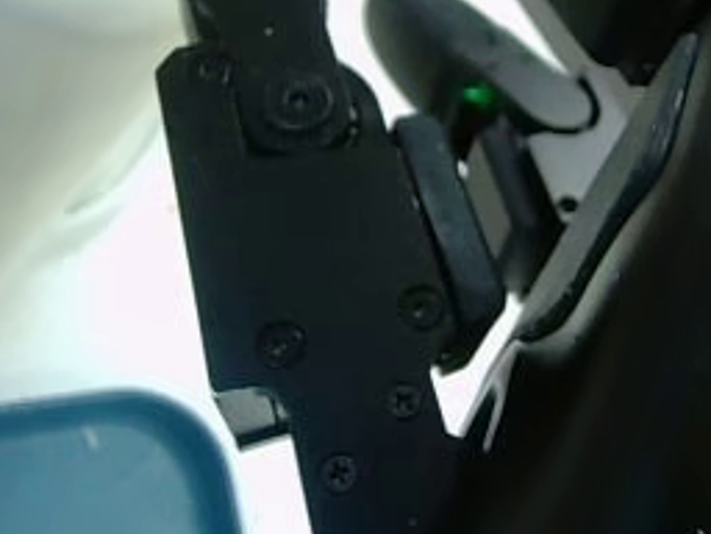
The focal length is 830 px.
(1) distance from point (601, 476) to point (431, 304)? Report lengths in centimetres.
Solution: Around 2.6 centimetres, point to point.
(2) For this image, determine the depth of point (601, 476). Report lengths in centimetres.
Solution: Point (601, 476) sits about 5.5 centimetres away.
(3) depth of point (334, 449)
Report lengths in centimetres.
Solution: Approximately 7.1 centimetres.
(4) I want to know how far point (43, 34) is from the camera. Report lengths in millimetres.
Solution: Depth: 138 millimetres.
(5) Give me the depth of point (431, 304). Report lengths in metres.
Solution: That's 0.076 metres.
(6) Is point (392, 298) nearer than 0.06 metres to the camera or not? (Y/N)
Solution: N
